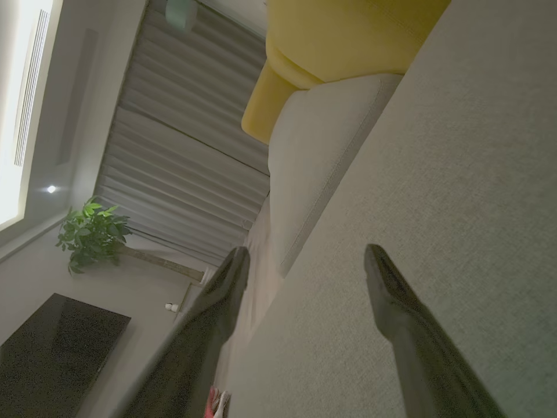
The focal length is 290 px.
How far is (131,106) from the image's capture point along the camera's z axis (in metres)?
3.72

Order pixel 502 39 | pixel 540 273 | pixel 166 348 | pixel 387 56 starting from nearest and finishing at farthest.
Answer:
1. pixel 166 348
2. pixel 540 273
3. pixel 502 39
4. pixel 387 56

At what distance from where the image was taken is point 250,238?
152.68 inches

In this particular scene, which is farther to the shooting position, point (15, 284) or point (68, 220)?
point (68, 220)

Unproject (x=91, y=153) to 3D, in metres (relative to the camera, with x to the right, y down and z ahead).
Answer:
(-2.382, -0.700, 3.883)

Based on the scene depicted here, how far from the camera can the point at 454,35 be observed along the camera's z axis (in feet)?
1.00

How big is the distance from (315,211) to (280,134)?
1229 mm

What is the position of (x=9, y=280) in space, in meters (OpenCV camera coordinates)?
(-2.556, 0.676, 2.790)

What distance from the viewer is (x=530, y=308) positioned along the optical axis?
0.12 meters

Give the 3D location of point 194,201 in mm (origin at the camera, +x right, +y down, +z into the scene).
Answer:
(-1172, -94, 4134)

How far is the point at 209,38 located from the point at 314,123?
3.18m

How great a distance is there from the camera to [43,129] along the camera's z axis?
3209 mm

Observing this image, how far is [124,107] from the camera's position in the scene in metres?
3.72

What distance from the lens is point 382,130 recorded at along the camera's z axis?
14.85 inches

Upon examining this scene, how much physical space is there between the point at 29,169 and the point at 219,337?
3.90 metres

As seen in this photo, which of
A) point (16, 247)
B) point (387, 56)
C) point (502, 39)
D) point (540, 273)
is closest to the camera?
point (540, 273)

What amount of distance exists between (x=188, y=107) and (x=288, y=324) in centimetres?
380.2

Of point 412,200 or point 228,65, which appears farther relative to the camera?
point 228,65

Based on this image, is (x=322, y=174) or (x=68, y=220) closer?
(x=322, y=174)

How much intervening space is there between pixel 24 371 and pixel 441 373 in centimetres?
303.5

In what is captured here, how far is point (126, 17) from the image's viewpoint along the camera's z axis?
132.41 inches

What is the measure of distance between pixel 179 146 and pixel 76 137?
1221 millimetres

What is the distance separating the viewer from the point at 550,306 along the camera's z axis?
0.12 metres
